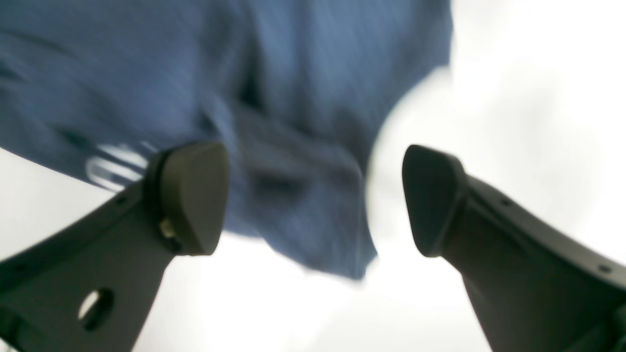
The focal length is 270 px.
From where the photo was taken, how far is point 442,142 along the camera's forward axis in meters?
0.182

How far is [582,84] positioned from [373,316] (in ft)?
0.677

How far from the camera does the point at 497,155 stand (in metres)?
0.178

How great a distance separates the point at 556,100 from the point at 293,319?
0.764 ft

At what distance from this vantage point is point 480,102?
0.180 meters

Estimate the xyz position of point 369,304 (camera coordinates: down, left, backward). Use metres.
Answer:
(0.090, -0.039, -0.188)

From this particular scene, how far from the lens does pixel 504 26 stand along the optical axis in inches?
7.08

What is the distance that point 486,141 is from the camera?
0.587ft

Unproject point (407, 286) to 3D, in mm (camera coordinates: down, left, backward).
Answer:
(76, -65, -185)

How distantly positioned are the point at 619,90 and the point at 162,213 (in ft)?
0.860

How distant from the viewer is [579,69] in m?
0.171

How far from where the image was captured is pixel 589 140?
0.554 ft

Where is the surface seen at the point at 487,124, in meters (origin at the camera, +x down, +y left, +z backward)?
(-0.035, -0.116, -0.179)

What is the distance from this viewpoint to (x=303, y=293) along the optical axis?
19.4cm

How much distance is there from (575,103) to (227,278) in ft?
0.877

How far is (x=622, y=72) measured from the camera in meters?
0.166

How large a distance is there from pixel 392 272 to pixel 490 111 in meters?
0.128

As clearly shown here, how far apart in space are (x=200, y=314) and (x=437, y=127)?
0.222 metres
